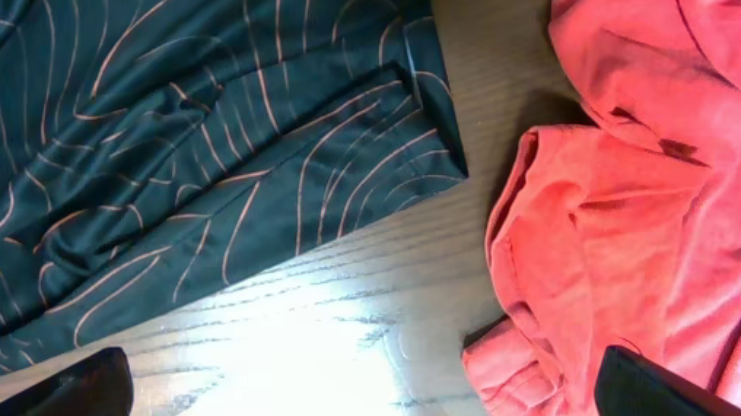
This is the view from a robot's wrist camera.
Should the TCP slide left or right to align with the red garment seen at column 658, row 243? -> right
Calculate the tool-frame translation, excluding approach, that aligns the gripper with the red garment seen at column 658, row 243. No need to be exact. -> 15cm to the right; 4cm down
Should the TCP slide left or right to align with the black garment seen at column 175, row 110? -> left
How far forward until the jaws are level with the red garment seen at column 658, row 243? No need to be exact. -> 14cm
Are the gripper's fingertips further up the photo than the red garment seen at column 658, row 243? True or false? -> false
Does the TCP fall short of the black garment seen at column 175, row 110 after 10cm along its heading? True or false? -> true
